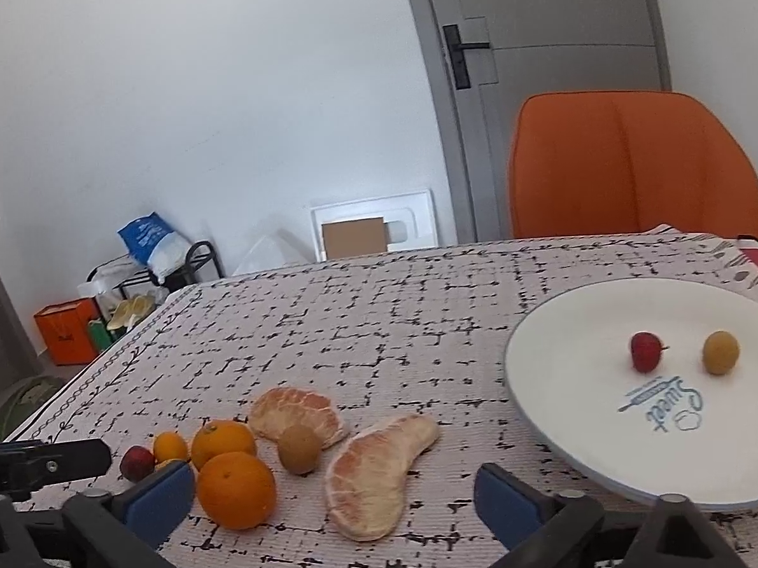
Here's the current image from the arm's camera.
Query: Ignore everything else; how wide is the brown kiwi seen at [298, 450]?
Result: 2.6cm
Query: how far the brown kiwi seen at [298, 450] from the red fruit seen at [645, 351]
Result: 21.1cm
Query: Any idea how far the white plate seen at [574, 416] is from the yellow-brown fruit seen at [720, 351]?
Result: 10.7cm
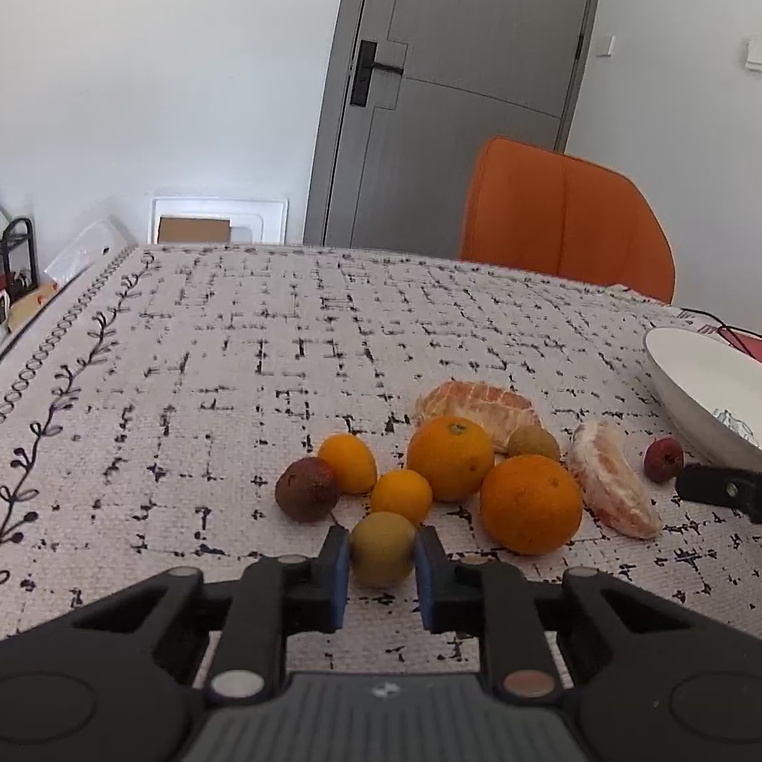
Query: Ignore everything else; how wide is the dark brownish-red fruit seen at [307, 490]?
Result: 2.3cm
Query: how far the peeled citrus wedge seen at [610, 490] from the worktop seen at [121, 443]
Result: 22.1cm
Query: Any idea how far the small round greenish-brown fruit seen at [382, 548] is from the dark brownish-red fruit seen at [307, 490]?
Result: 5.3cm
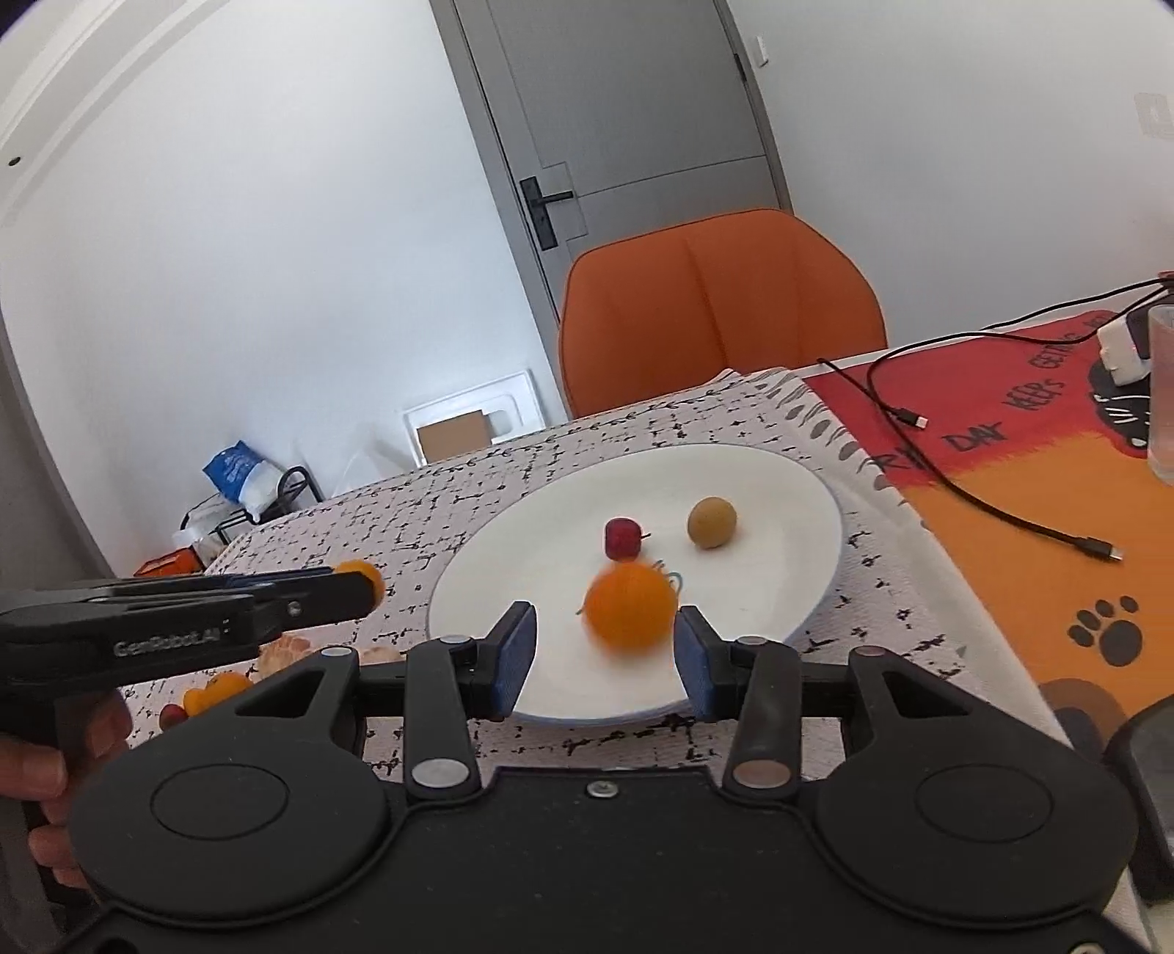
Query: Ignore everything else; how wide is the tan-green fruit seen at [711, 521]?
Result: 2.6cm
Query: how far the round plate seen at [769, 468] from the blurred orange seen at [629, 606]
Result: 11.5cm
Query: Any idea how far the tan-green fruit seen at [711, 521] is from the small dark red fruit seen at [621, 537]?
Result: 4.9cm
